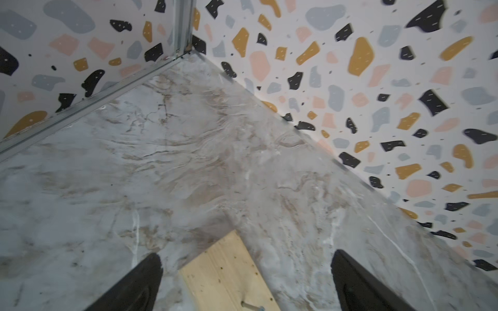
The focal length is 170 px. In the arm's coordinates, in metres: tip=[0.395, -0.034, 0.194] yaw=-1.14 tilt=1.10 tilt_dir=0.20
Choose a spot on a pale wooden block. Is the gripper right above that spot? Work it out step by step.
Pale wooden block: pixel (223, 271)
Going straight down, the gripper lands at: (196, 273)
Error right in the picture: about 0.032 m
Error up in the picture: about 0.002 m
Picture right, in the arm's axes = (cos(yaw), sin(yaw)) = (cos(-1.14), sin(-1.14)) = (0.418, -0.909)
Picture up, in the arm's axes = (-sin(yaw), cos(yaw)) = (0.909, 0.418)
Move = error right * picture right + error up * picture up = 0.032 * (0.418, -0.909) + 0.002 * (0.909, 0.418) = (0.015, -0.028) m
New position = tip + move = (0.395, -0.034) + (0.015, -0.028) = (0.410, -0.062) m
Length of the move = sqrt(0.015^2 + (-0.028)^2) = 0.032 m
Lined up (within 0.02 m)? 0.032 >= 0.02, so no
